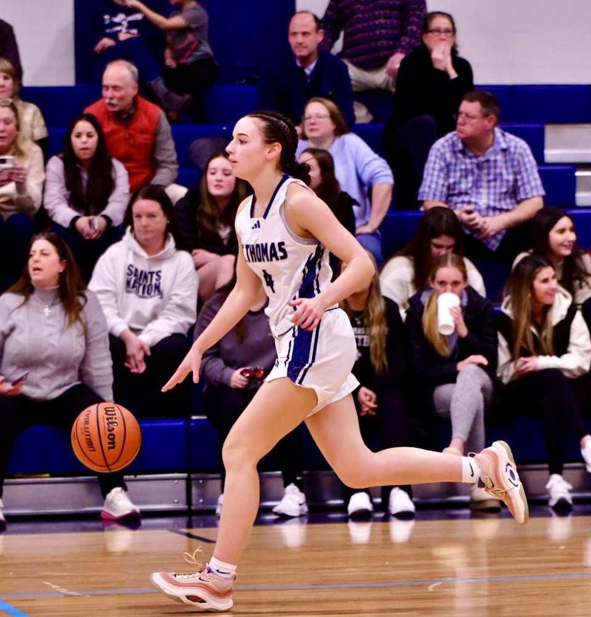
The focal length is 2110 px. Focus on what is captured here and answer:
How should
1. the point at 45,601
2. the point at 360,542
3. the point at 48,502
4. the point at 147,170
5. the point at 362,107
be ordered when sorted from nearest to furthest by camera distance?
the point at 45,601
the point at 360,542
the point at 48,502
the point at 147,170
the point at 362,107

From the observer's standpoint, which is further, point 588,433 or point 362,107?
point 362,107

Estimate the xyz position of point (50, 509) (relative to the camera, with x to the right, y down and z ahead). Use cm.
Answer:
(-130, 107, 1123)

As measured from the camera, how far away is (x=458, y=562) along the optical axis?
26.0ft

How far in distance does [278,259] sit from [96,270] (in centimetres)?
594

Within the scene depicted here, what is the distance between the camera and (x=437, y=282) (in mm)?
11945

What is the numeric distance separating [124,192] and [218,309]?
1961 millimetres

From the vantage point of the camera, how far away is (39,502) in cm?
1122

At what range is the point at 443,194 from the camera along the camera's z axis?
1380cm

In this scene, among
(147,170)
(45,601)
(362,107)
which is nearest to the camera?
(45,601)

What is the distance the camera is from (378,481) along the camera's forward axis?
6750mm

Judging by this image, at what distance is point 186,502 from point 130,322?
1.33 m

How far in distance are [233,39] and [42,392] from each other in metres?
7.61

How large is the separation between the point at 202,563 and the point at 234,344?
361 cm

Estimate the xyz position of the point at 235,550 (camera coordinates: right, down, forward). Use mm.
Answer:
(-181, 728, 6355)

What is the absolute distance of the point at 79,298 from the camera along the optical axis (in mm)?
11523

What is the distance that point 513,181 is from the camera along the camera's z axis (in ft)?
45.6

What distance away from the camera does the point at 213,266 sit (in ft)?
41.7

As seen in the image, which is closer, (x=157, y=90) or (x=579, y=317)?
(x=579, y=317)

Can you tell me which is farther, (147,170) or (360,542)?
(147,170)

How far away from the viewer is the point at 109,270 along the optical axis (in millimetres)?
12336

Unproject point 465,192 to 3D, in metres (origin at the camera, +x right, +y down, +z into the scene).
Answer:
(1.12, -0.76, 13.89)

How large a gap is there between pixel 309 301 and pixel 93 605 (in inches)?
48.1
